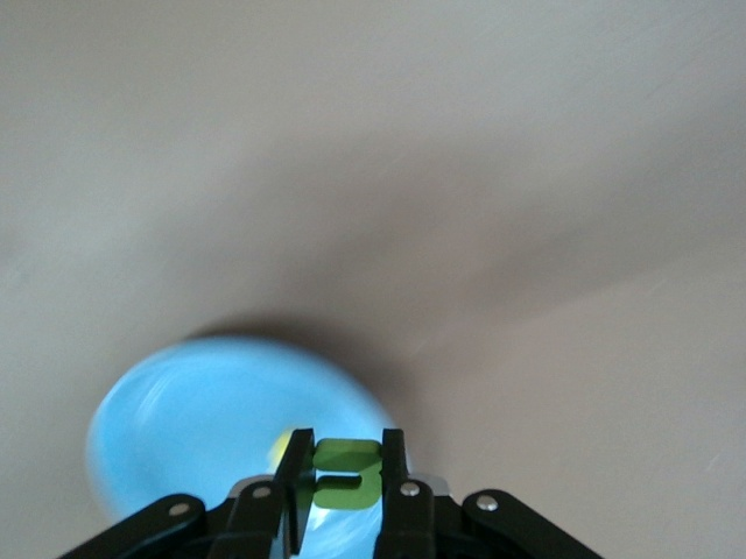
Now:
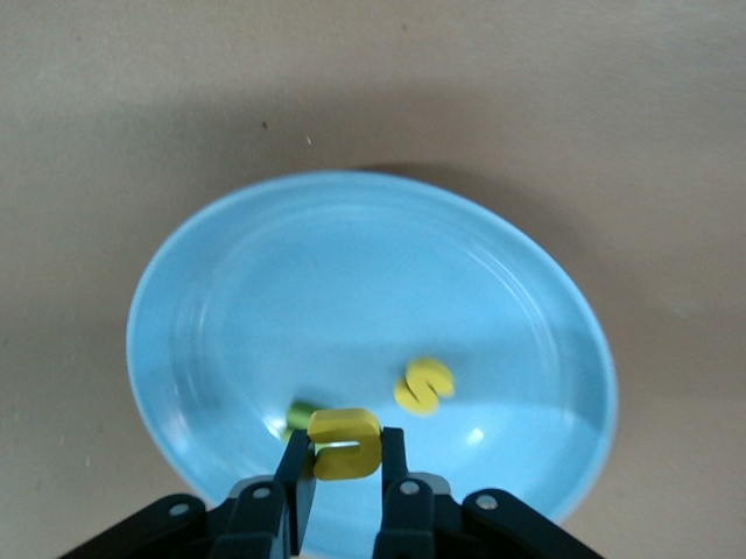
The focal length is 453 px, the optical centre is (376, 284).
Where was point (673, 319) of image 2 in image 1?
[413, 353]
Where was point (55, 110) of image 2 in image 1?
[25, 359]
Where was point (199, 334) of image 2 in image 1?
[149, 458]
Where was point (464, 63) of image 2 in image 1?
[212, 264]
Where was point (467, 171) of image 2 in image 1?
[246, 315]
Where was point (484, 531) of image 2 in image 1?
on the gripper
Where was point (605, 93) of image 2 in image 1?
[290, 251]
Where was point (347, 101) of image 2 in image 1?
[166, 303]
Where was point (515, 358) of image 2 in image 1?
[332, 409]
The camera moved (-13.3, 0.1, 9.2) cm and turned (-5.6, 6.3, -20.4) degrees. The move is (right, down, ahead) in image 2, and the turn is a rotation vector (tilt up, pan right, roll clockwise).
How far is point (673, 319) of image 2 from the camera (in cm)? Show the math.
In image 1: (413, 353)
Lens distortion: small
Without the rotation = (413, 353) rotated by (5.6, -6.3, 20.4) degrees = (346, 309)
Parallax in x = 346 - 673 = -327 px
Pixels from centre = 346 - 376 = -30 px
Depth = (focal length * move right - pixels from centre * move ahead) / parallax = (453 * (-13.3) - (-30) * 9.2) / (-327) = (-6024.9 - (-276)) / (-327) = -5748.9 / (-327) = 17.6 cm
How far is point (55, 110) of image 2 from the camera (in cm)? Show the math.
In image 1: (25, 359)
Lens distortion: small
Without the rotation = (25, 359) rotated by (5.6, -6.3, 20.4) degrees = (-59, 171)
Parallax in x = -59 - 55 = -114 px
Pixels from centre = -59 - 376 = -435 px
Depth = (focal length * move right - pixels from centre * move ahead) / parallax = (453 * (-13.3) - (-435) * 9.2) / (-114) = (-6024.9 - (-4002)) / (-114) = -2022.9 / (-114) = 17.7 cm
